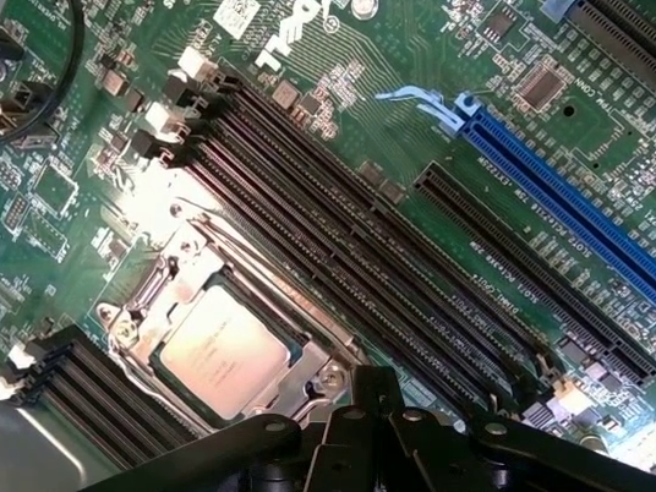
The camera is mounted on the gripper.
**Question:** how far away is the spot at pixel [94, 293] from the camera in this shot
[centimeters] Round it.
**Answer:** 19 centimeters

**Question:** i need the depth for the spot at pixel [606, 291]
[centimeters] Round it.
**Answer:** 14 centimeters

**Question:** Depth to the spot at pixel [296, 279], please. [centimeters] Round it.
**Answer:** 17 centimeters

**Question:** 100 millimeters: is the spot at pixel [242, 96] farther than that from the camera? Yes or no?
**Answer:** yes

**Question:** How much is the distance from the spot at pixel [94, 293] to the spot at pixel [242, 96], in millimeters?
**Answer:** 103 millimeters

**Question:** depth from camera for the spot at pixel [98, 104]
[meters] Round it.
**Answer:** 0.18 meters

